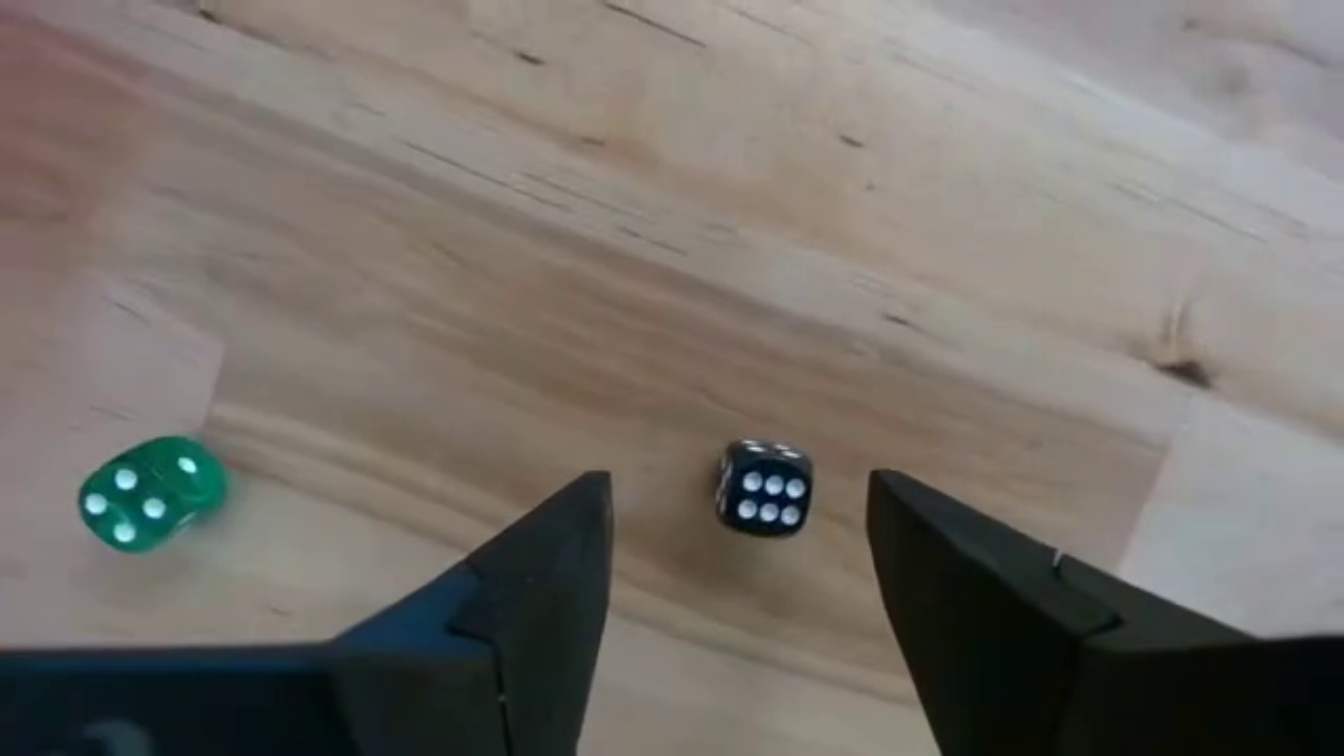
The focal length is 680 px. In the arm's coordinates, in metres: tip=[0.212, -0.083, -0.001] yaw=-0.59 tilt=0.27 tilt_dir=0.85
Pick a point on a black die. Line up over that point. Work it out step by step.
Black die: pixel (765, 488)
Where the gripper would land: (749, 488)
Error right in the image ≈ 0.003 m
Error up in the image ≈ -0.001 m
Image right, in the arm's axes = (cos(yaw), sin(yaw)) = (cos(-0.59), sin(-0.59)) = (0.831, -0.556)
Image up, in the arm's axes = (-sin(yaw), cos(yaw)) = (0.556, 0.831)
Move = error right · image right + error up · image up = 0.003 · (0.831, -0.556) + (-0.001) · (0.556, 0.831) = (0.002, -0.002) m
Target = tip + move = (0.212, -0.083) + (0.002, -0.002) = (0.214, -0.085) m
Length of the move = √(0.002² + (-0.002)²) = 0.003 m
Lined up before moving (within 0.02 m)? 0.003 < 0.02, so yes
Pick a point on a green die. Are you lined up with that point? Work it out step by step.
Green die: pixel (148, 496)
Where the gripper would land: (749, 488)
Error right in the image ≈ -0.094 m
Error up in the image ≈ 0.000 m
Image right, in the arm's axes = (cos(yaw), sin(yaw)) = (cos(-0.59), sin(-0.59)) = (0.831, -0.556)
Image up, in the arm's axes = (-sin(yaw), cos(yaw)) = (0.556, 0.831)
Move = error right · image right + error up · image up = -0.094 · (0.831, -0.556) + 0.000 · (0.556, 0.831) = (-0.078, 0.052) m
Target = tip + move = (0.212, -0.083) + (-0.078, 0.052) = (0.134, -0.031) m
Length of the move = √((-0.078)² + 0.052²) = 0.094 m
Lined up (within 0.02 m)? 0.094 ≥ 0.02, so no
